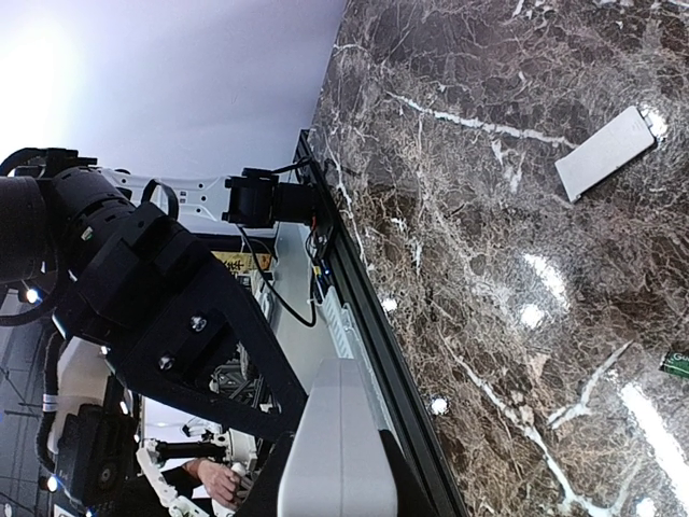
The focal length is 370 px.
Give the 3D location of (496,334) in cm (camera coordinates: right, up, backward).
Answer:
(10.9, -5.1, -22.9)

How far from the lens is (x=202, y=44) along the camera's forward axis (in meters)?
0.544

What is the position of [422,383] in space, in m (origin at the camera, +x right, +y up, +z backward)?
(0.077, -0.109, -0.305)

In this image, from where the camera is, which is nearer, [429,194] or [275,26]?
[429,194]

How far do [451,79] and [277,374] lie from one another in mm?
272

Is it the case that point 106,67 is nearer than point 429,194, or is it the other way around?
point 429,194

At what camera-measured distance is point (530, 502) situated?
17.7cm

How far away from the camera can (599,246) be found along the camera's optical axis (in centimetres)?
16.0

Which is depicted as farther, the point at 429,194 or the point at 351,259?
the point at 351,259

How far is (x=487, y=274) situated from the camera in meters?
0.242

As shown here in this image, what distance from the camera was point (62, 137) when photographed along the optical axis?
574 mm

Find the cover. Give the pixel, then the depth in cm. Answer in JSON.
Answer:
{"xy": [604, 153], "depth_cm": 15.1}

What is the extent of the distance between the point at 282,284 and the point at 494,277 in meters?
0.588

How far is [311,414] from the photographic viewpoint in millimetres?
90

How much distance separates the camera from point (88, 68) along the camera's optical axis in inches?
19.99

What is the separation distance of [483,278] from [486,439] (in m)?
0.116

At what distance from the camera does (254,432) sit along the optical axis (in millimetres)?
129

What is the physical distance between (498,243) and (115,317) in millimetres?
226
